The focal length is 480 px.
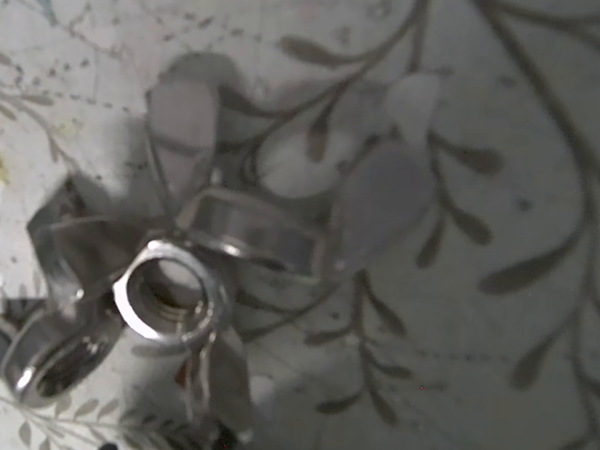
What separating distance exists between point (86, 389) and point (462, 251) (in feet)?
0.24

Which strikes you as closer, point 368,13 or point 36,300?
point 368,13

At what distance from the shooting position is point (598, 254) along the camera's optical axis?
76 millimetres

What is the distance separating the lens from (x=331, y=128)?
6.9cm

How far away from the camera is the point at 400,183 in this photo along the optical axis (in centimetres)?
6.7

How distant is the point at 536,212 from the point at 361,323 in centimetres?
2.8

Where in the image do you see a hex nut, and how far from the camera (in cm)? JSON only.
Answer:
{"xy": [167, 298], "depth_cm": 8.2}

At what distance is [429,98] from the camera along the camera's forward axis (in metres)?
0.07

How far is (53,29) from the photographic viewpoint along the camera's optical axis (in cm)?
6.4

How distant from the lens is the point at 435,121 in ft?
0.23

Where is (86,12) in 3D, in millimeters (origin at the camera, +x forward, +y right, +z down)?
(63, -31, -29)

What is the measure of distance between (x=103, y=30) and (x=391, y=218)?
0.05 meters

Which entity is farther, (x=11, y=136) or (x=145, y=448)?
(x=145, y=448)

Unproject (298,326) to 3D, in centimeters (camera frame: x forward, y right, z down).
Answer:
(8.3, -0.1, 1.5)

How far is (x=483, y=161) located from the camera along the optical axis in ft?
0.23

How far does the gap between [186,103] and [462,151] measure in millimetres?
37

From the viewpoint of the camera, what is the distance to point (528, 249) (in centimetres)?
7.6
